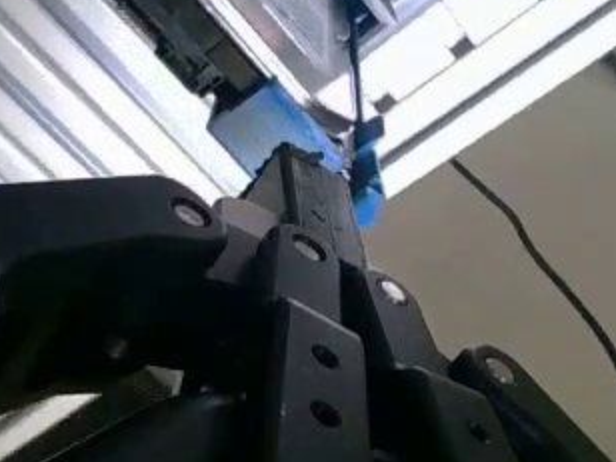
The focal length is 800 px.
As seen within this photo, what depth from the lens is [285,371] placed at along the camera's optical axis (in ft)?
0.284

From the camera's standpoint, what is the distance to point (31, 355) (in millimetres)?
95

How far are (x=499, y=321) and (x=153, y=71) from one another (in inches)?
48.15

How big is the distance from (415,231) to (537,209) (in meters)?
0.201

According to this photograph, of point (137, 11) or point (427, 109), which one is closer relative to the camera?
point (137, 11)

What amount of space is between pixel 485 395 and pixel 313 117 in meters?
0.086

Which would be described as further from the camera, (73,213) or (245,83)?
(245,83)

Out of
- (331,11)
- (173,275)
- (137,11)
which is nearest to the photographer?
(173,275)

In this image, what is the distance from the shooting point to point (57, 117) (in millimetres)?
343

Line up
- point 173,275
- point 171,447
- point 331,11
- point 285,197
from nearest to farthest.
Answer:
point 171,447 → point 173,275 → point 285,197 → point 331,11

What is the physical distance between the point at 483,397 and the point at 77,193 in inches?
2.30

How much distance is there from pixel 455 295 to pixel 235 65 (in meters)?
1.285

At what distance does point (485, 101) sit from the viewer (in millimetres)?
341

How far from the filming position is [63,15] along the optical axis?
1.044ft

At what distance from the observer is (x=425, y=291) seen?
4.617 ft

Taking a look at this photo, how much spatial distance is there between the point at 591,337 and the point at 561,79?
49.62 inches

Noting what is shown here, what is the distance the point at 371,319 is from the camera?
116mm

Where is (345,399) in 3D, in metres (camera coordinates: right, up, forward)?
(0.004, -0.019, 0.088)

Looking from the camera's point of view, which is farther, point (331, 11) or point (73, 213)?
point (331, 11)

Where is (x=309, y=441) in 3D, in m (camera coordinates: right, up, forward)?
(0.000, -0.021, 0.079)

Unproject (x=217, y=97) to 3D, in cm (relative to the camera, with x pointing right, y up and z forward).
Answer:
(-2.0, 3.0, 17.5)

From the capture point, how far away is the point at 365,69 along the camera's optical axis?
1.096ft

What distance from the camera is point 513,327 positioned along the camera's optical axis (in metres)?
1.473
